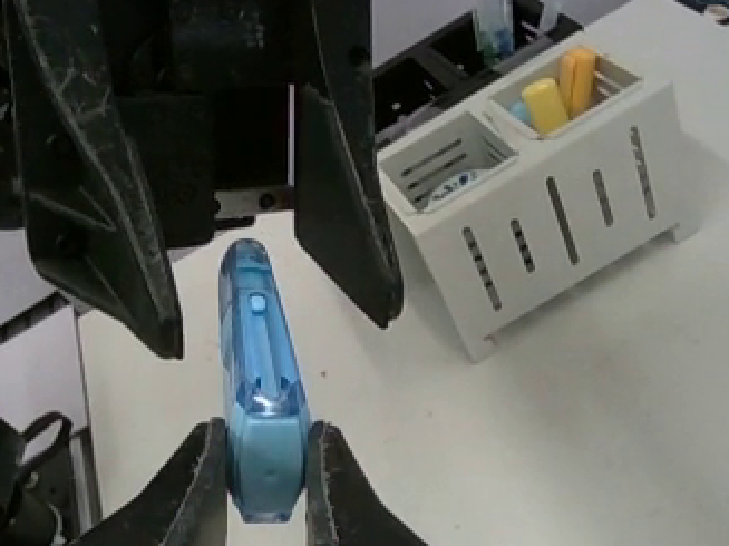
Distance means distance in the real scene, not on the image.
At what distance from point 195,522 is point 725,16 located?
0.839 meters

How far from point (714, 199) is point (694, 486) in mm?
245

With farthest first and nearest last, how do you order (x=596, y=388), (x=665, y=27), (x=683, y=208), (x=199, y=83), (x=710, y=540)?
(x=665, y=27)
(x=683, y=208)
(x=596, y=388)
(x=710, y=540)
(x=199, y=83)

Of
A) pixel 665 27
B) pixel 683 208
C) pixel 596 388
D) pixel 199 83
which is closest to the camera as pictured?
pixel 199 83

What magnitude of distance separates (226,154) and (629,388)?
376 millimetres

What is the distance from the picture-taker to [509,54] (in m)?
0.695

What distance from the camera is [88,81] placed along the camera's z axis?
225mm

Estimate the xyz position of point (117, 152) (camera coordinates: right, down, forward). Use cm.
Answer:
(-6.3, -3.0, 22.1)

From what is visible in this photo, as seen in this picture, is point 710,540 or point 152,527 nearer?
point 152,527

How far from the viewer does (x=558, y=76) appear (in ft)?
2.107

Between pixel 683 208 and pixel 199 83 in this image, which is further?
pixel 683 208

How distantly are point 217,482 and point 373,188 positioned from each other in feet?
0.464

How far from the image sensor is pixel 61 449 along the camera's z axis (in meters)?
0.736

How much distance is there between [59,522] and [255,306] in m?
0.564

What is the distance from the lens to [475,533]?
21.17 inches

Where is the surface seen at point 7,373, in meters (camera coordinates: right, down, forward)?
(-0.360, 0.100, 0.853)

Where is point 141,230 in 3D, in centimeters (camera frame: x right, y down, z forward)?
(-5.6, -1.0, 21.7)

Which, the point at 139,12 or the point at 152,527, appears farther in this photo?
the point at 139,12

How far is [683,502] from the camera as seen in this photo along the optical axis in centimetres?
50.3

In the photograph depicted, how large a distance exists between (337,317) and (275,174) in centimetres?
43.6

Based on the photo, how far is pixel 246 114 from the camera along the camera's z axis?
285 mm

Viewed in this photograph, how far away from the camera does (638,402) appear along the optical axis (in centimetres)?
56.3

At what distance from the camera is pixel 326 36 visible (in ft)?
0.854
